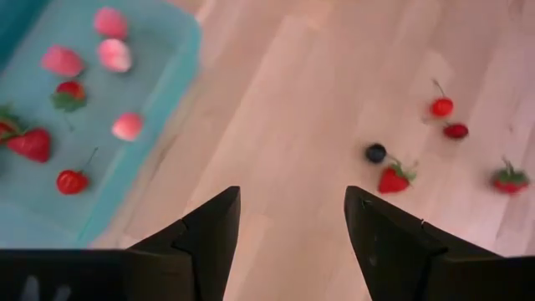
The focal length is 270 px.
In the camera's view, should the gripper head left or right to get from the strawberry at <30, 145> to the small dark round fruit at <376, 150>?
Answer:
right
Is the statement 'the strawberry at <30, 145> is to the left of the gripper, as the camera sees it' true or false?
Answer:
true
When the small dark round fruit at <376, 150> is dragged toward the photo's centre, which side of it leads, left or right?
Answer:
left
